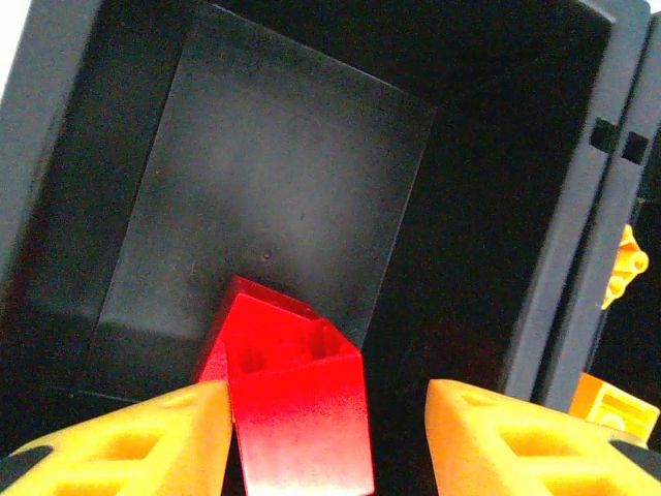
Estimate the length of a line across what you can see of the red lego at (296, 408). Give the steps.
True size ≈ 2.8 cm
Opposite edges: (234, 415), (365, 402)
Size in the image = sqrt((365 - 234)^2 + (415 - 402)^2) = 132 px
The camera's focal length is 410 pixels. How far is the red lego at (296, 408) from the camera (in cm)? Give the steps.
Distance from the camera = focal length * true size / size in the image = 410 * 2.8 / 132 = 8.7 cm
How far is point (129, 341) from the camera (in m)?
0.14
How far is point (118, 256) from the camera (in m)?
0.14
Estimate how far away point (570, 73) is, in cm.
10.7
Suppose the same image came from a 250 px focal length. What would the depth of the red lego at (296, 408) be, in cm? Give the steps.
Distance from the camera = focal length * true size / size in the image = 250 * 2.8 / 132 = 5.3 cm
